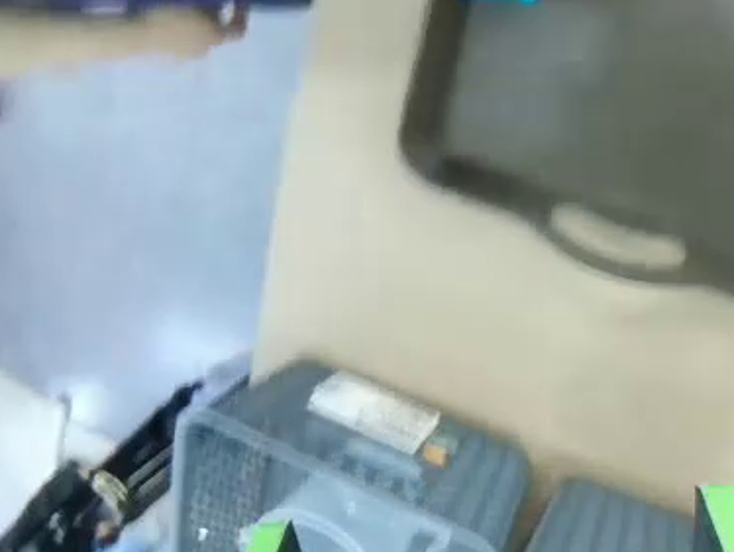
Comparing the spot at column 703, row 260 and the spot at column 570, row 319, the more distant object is the spot at column 570, row 319.
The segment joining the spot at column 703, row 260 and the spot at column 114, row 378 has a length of 190.7 cm.
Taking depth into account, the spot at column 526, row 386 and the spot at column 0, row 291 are 214.4 cm apart.
